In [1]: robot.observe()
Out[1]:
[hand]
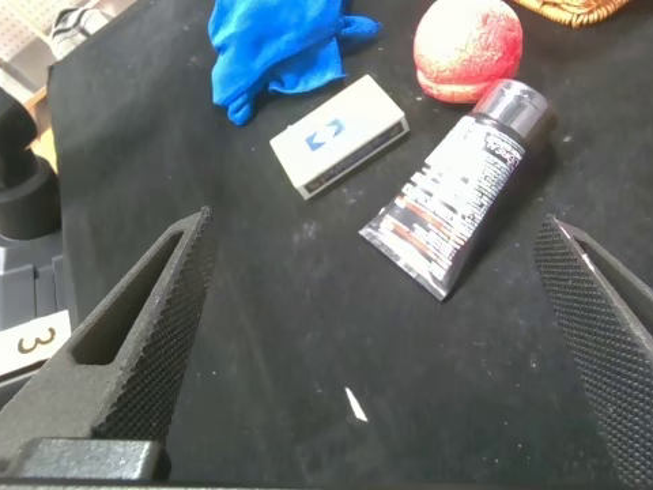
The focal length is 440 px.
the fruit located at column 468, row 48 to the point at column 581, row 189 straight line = 11.2 cm
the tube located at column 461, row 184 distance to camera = 25.8 cm
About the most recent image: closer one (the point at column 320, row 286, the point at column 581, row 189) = The point at column 581, row 189
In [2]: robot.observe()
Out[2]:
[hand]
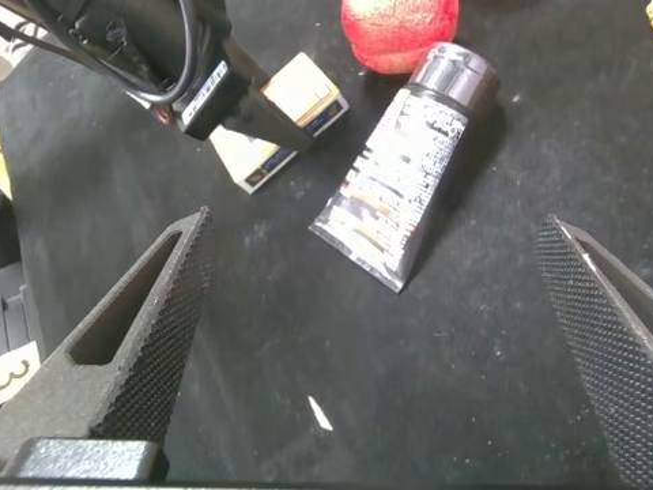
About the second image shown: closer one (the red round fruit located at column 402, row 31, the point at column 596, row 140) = The point at column 596, row 140
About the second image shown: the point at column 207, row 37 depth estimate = 25.9 cm
